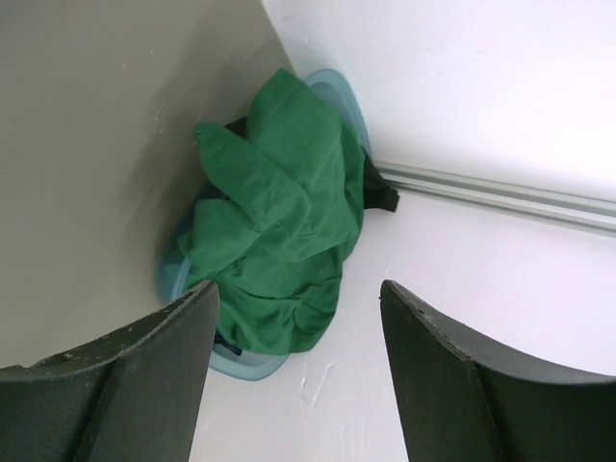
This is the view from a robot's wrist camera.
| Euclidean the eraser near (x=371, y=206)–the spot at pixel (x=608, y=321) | not found |
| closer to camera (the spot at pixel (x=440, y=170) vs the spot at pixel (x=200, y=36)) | the spot at pixel (x=200, y=36) |
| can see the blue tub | Y |
